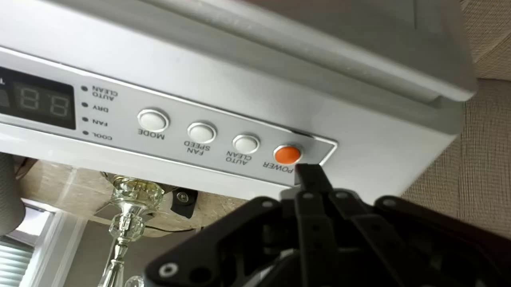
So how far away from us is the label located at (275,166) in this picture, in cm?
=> 18.4 cm from the camera.
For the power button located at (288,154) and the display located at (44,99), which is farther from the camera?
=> The power button sits farther back.
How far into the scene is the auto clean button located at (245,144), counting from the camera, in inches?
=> 6.6 in from the camera.
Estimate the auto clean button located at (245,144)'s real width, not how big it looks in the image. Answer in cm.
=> The auto clean button located at (245,144): about 1.5 cm.
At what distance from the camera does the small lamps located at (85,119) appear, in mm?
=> Somewhere near 151 mm.
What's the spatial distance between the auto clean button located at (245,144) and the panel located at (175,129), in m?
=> It comes to 0.040 m.
